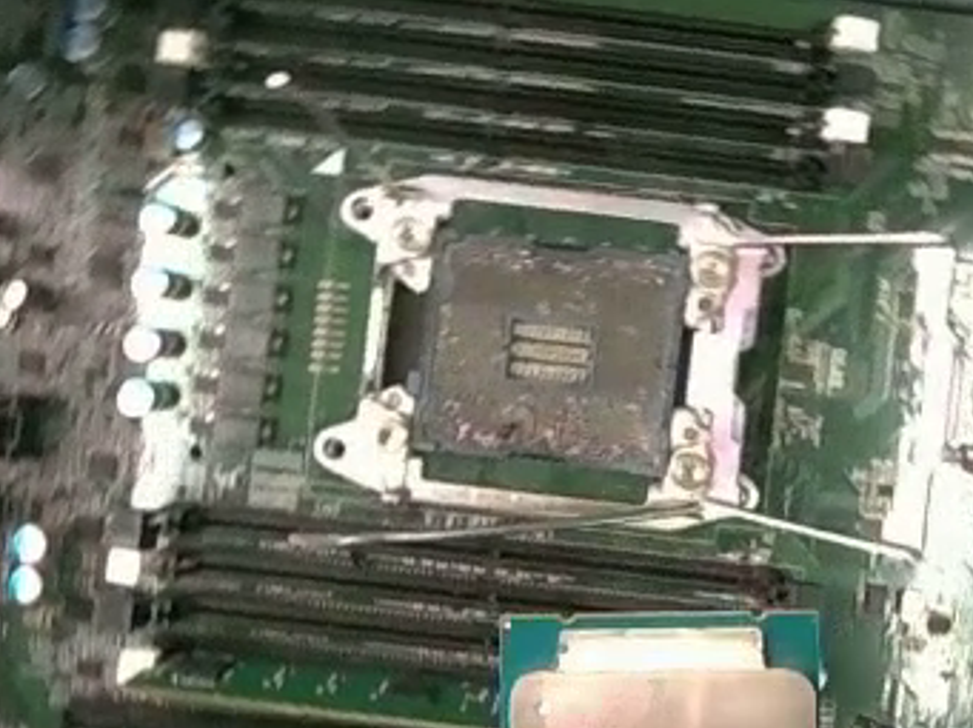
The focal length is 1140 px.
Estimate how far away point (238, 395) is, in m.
0.25
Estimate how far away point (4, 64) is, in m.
0.26
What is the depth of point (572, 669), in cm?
15.5
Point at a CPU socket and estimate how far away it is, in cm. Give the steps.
Pixel: (560, 338)
Edges: (370, 332), (738, 373)
Size in pixels = √((738 - 370)² + (373 - 332)²) = 370 px
Physical size ≈ 8.4 cm
Depth = focal length · physical size / size in pixels = 1140 · 8.4 / 370 = 25.9 cm
